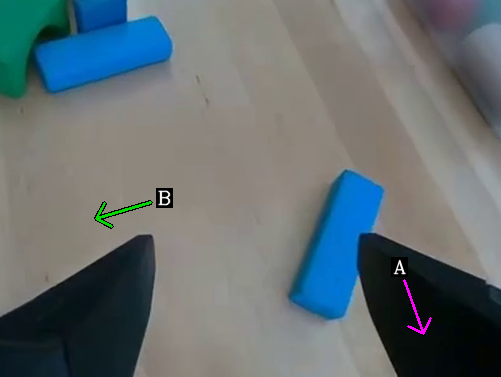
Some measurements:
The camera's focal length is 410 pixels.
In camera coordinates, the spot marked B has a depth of 0.193 meters.
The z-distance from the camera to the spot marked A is 0.081 meters.
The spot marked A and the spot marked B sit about 0.157 meters from each other.
